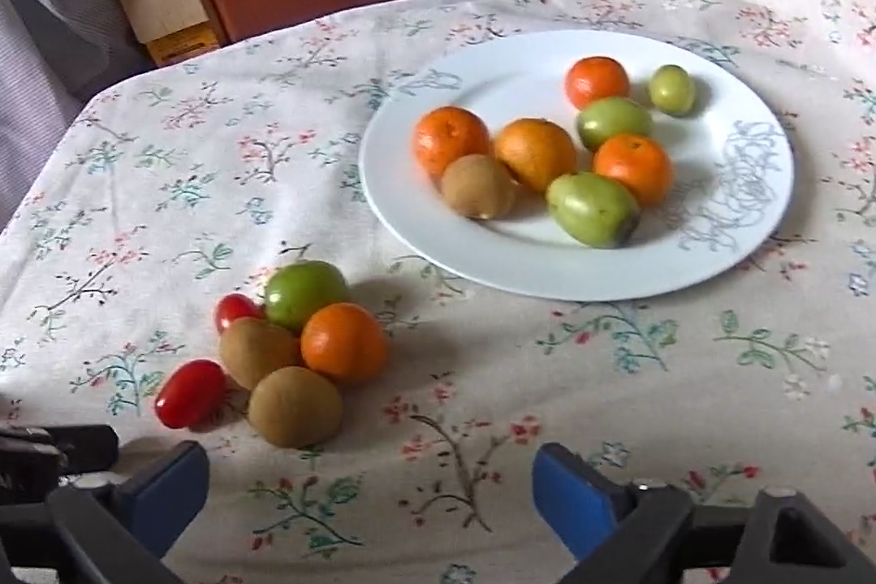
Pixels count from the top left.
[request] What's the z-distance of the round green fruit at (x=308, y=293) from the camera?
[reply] about 22.4 cm
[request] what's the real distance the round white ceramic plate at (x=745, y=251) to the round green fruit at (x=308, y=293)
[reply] about 16.7 cm
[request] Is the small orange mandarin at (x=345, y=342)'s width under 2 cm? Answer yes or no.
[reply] no
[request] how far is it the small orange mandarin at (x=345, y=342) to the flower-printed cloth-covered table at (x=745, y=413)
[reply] about 13.8 cm
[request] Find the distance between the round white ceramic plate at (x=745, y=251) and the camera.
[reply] about 19.5 cm
